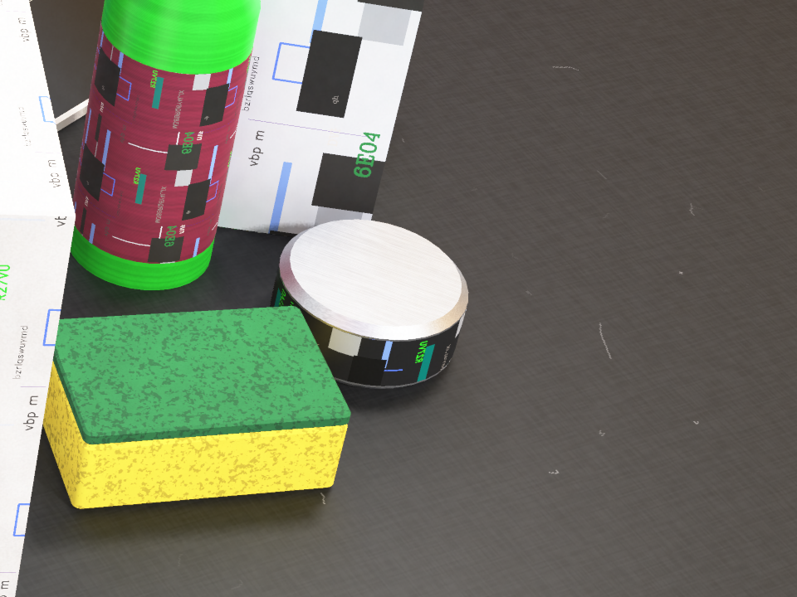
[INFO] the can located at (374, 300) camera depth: 111.6 cm.
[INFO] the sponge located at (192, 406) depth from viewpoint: 102.5 cm.
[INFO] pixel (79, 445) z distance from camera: 100.9 cm.
